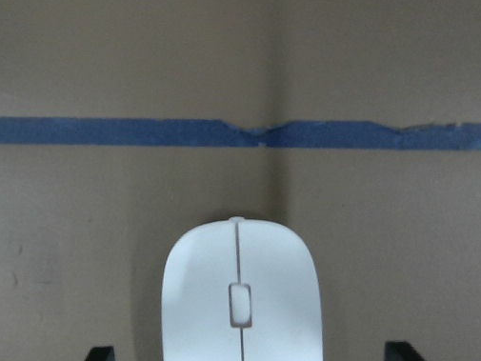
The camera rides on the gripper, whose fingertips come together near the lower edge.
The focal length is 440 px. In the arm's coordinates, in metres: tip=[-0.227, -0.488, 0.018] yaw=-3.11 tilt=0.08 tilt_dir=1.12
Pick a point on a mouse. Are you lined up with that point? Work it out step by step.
Mouse: at (241, 323)
Going straight down, the gripper lands at: (246, 353)
Gap right in the picture ≈ -0.002 m
Gap up in the picture ≈ 0.013 m
Picture right, in the arm's axes = (cos(yaw), sin(yaw)) = (cos(-3.11), sin(-3.11)) = (-1.000, -0.032)
Picture up, in the arm's axes = (-sin(yaw), cos(yaw)) = (0.032, -1.000)
Move = gap right × picture right + gap up × picture up = -0.002 × (-1.000, -0.032) + 0.013 × (0.032, -1.000) = (0.002, -0.013) m
Goal = tip + move = (-0.227, -0.488) + (0.002, -0.013) = (-0.225, -0.501) m
Length of the move = √(0.002² + (-0.013)²) = 0.013 m
Lined up (within 0.02 m)? 0.013 < 0.02, so yes
